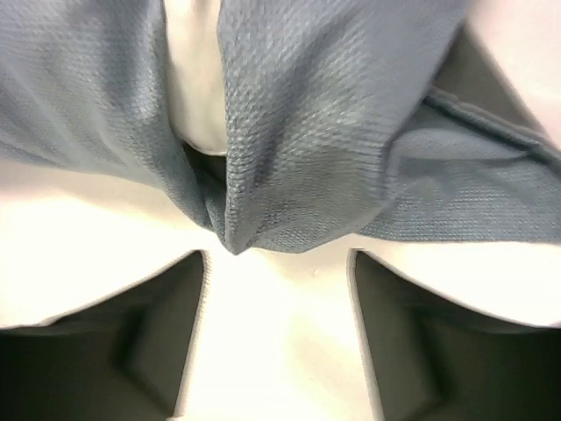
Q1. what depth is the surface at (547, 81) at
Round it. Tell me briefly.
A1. Its depth is about 9 in.

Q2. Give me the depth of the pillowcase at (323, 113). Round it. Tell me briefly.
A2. The pillowcase at (323, 113) sits about 5 in away.

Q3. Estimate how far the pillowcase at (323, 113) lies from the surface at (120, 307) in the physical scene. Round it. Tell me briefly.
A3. Around 3 in, point to point.

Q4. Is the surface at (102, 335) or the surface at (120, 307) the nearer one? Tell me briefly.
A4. The surface at (102, 335) is closest.

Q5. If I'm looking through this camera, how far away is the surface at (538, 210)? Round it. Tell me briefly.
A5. I'd estimate 9 in.

